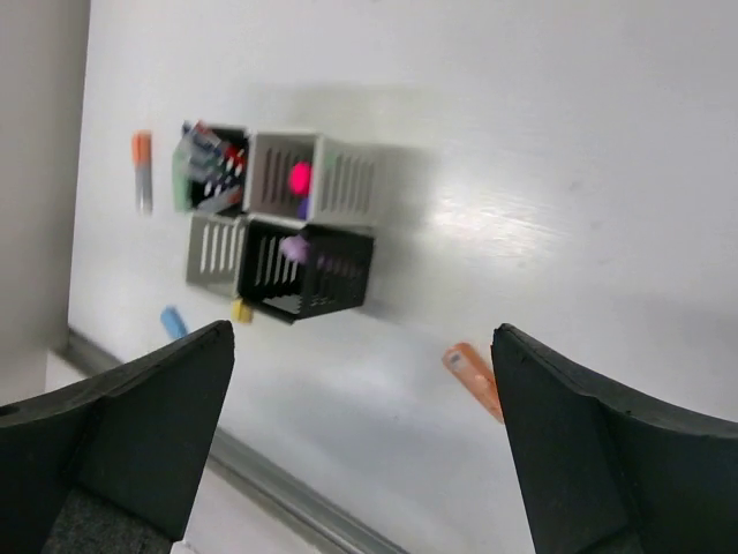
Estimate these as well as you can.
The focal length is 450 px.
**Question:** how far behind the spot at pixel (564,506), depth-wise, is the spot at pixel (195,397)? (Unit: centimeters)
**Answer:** 2.8 centimetres

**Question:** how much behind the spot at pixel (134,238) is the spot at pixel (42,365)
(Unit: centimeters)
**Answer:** 15.7 centimetres

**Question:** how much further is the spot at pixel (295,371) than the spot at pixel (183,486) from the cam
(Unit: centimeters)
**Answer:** 43.3 centimetres

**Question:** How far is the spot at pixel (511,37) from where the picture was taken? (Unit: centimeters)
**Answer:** 38.9 centimetres

